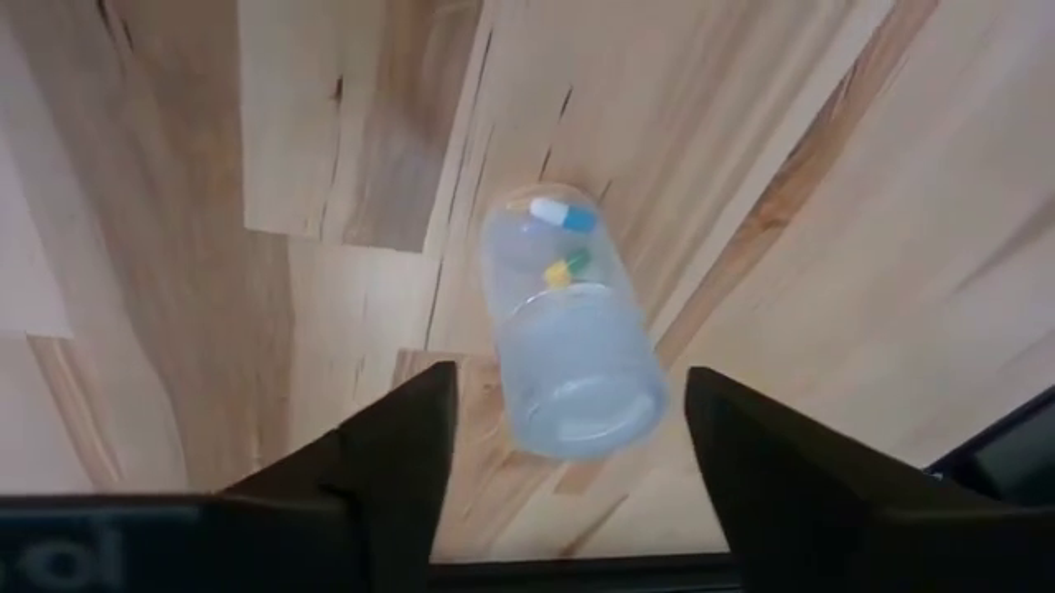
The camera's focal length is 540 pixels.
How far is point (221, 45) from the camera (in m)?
0.105
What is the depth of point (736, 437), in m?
0.085
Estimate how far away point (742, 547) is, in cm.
8.4
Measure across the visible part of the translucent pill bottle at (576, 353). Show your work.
Physical size ≈ 6.6 cm
Endpoints: (544, 192), (597, 457)
Apparent size = √((597 − 544)² + (457 − 192)²) = 270 px
